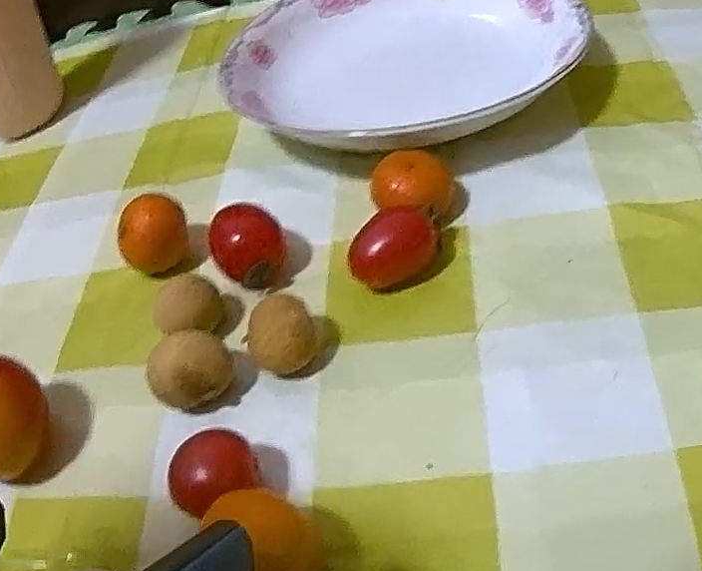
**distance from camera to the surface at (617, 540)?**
191 mm

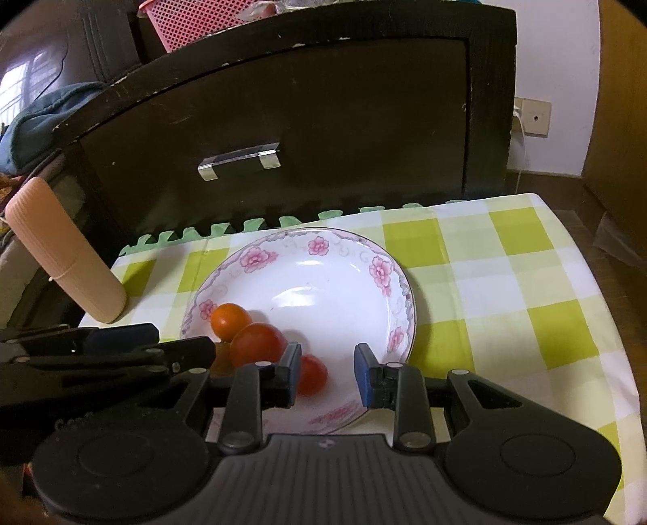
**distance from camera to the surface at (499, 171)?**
263 mm

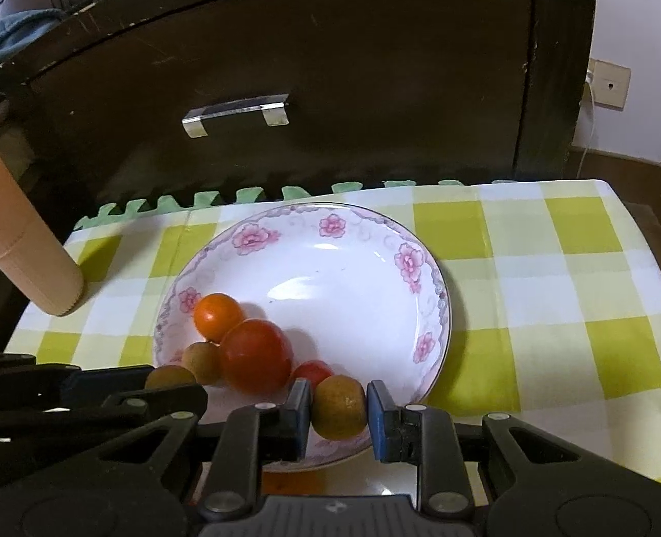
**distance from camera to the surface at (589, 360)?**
197 mm

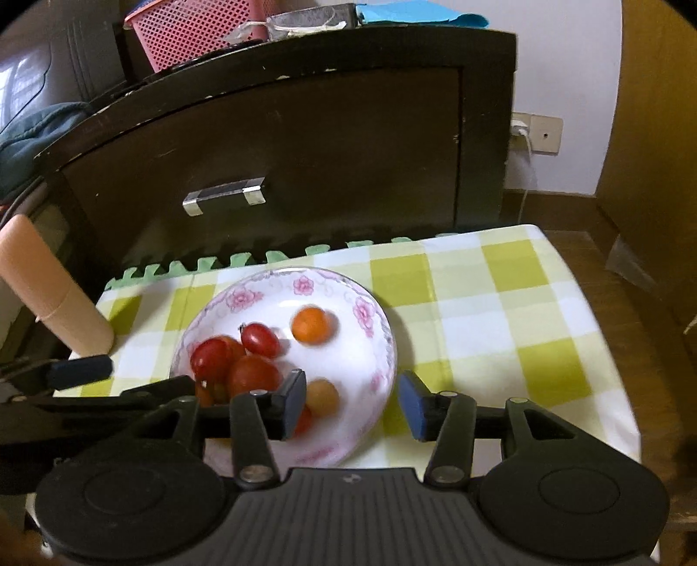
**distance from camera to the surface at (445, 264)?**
302 mm

